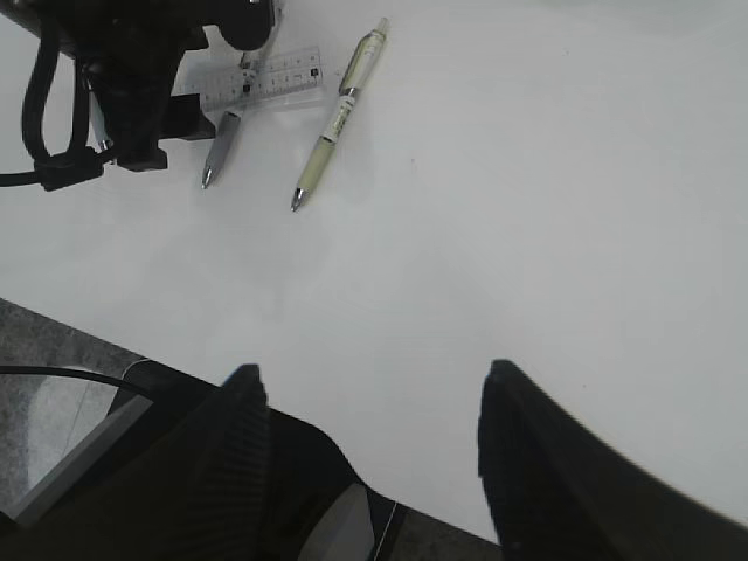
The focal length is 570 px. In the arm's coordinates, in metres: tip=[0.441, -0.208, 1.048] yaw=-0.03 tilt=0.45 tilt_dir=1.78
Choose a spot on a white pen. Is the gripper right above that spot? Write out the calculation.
White pen: at (369, 46)
Spot straight below the gripper: (409, 298)
Error right in the picture ≈ -0.025 m
Error up in the picture ≈ 0.173 m
Picture right, in the arm's axes = (cos(yaw), sin(yaw)) = (cos(-0.03), sin(-0.03)) = (1.000, -0.030)
Picture up, in the arm's axes = (-sin(yaw), cos(yaw)) = (0.030, 1.000)
Move = error right × picture right + error up × picture up = -0.025 × (1.000, -0.030) + 0.173 × (0.030, 1.000) = (-0.020, 0.174) m
Target = tip + move = (0.441, -0.208) + (-0.020, 0.174) = (0.421, -0.034) m
Length of the move = √((-0.020)² + 0.174²) = 0.175 m
Lined up (within 0.02 m)? 0.175 ≥ 0.02, so no
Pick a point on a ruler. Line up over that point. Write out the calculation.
Ruler: at (282, 75)
Spot straight below the gripper: (409, 298)
Error right in the picture ≈ -0.089 m
Error up in the picture ≈ 0.158 m
Picture right, in the arm's axes = (cos(yaw), sin(yaw)) = (cos(-0.03), sin(-0.03)) = (1.000, -0.030)
Picture up, in the arm's axes = (-sin(yaw), cos(yaw)) = (0.030, 1.000)
Move = error right × picture right + error up × picture up = -0.089 × (1.000, -0.030) + 0.158 × (0.030, 1.000) = (-0.084, 0.161) m
Target = tip + move = (0.441, -0.208) + (-0.084, 0.161) = (0.357, -0.047) m
Length of the move = √((-0.084)² + 0.161²) = 0.182 m
Lined up to begin with (within 0.02 m)? 0.182 ≥ 0.02, so no
